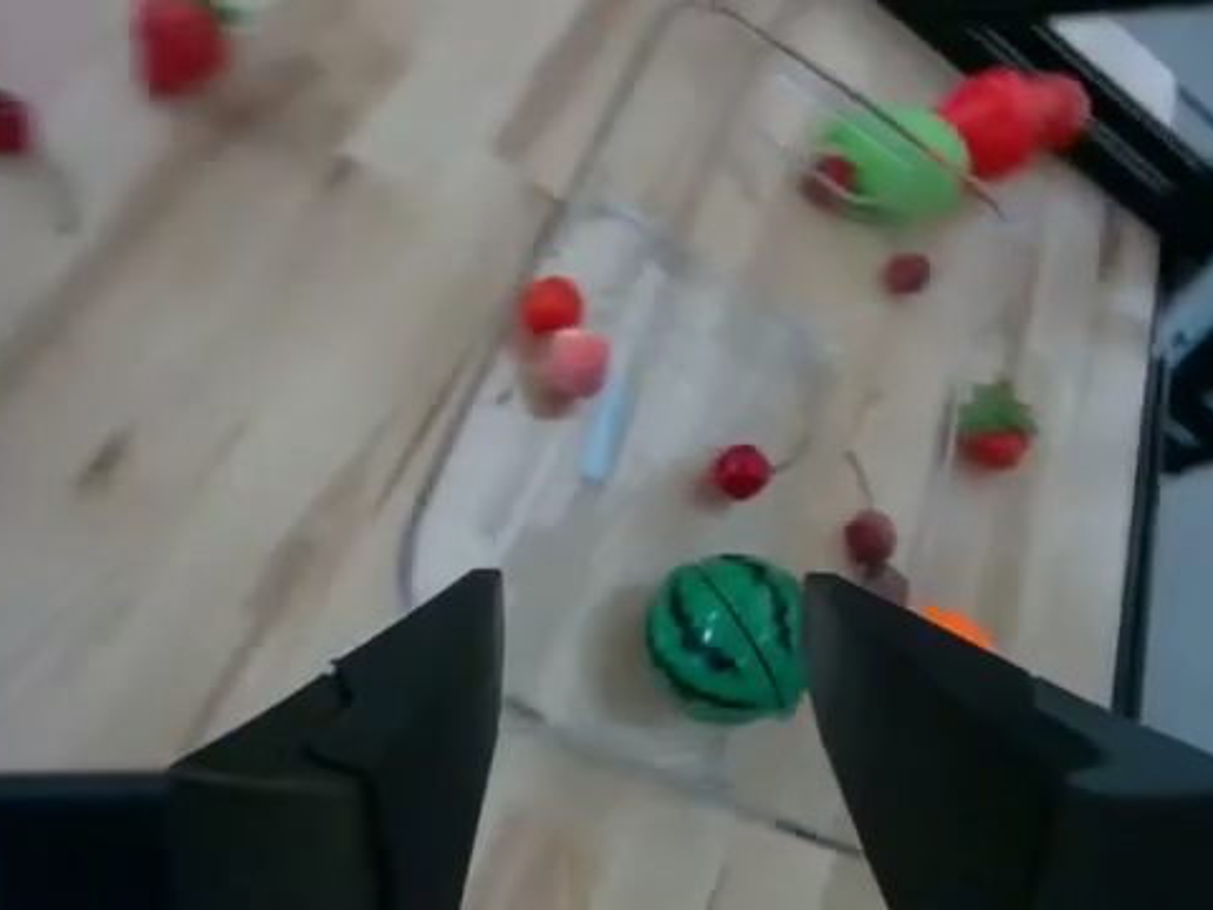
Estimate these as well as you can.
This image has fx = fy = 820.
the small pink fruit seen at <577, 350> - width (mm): 27
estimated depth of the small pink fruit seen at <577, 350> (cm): 32.3
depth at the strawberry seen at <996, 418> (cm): 40.5
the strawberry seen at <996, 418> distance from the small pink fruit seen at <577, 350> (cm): 22.5
